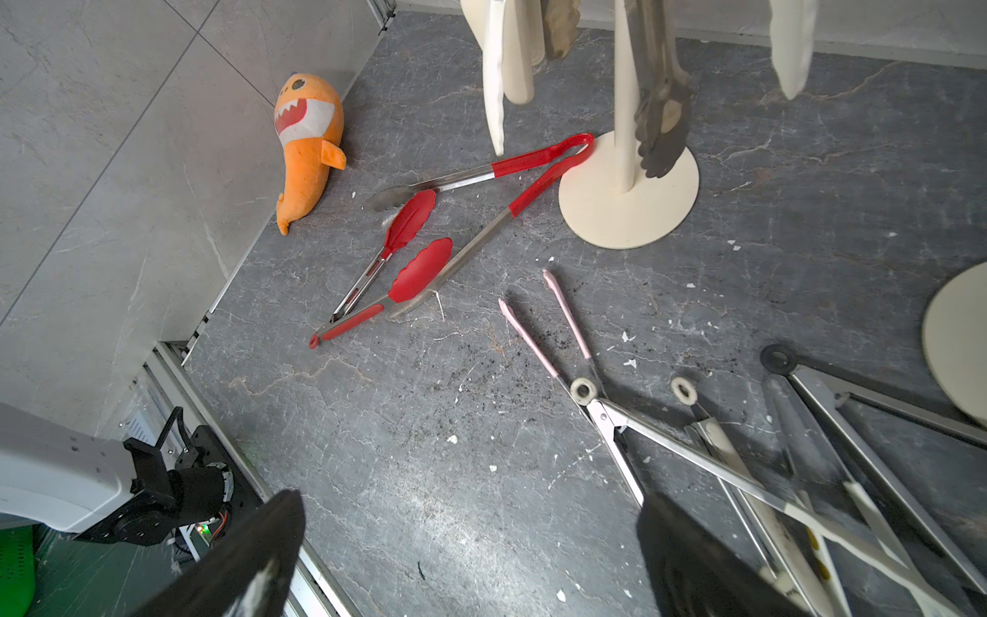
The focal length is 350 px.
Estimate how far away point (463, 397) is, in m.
0.383
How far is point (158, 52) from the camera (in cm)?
47.3
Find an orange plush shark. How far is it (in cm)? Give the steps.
Pixel: (310, 106)
Edge pixels: (284, 154), (343, 153)
Size in pixels = sqrt((343 - 284)^2 + (154 - 153)^2) = 59 px
Real size ≈ 8.4 cm
Depth = focal length * real size / size in pixels = 350 * 8.4 / 59 = 49.8 cm
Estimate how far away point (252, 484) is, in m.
0.455
